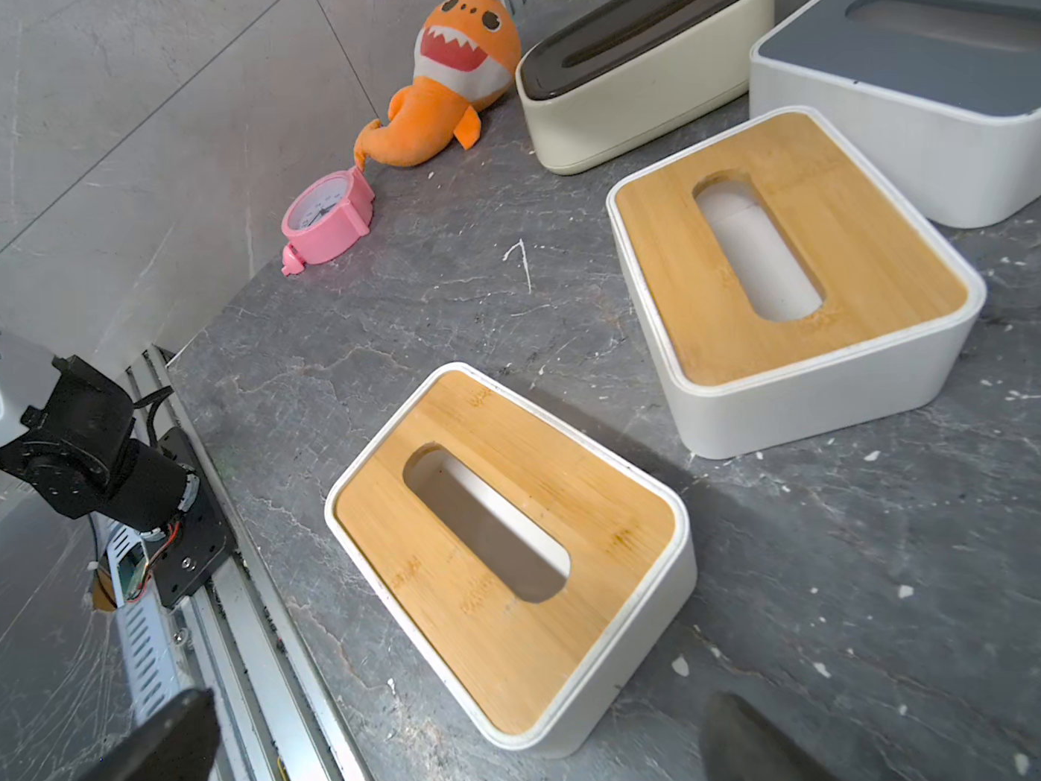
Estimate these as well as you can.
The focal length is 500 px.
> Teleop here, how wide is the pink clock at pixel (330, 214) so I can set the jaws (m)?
0.109 m
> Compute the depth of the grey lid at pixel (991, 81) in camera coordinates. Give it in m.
0.250 m
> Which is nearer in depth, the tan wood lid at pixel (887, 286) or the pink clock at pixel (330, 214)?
The tan wood lid
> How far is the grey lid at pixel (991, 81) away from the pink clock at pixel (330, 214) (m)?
0.514 m
